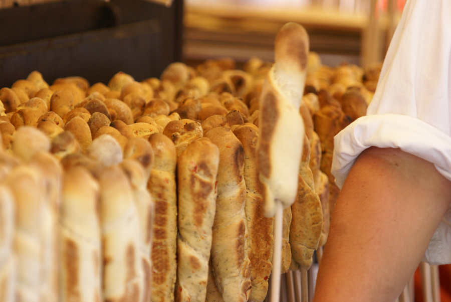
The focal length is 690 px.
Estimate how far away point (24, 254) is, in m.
0.490
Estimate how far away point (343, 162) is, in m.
0.664
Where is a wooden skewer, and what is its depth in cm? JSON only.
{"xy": [310, 284], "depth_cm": 79.1}
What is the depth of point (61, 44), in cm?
92.2
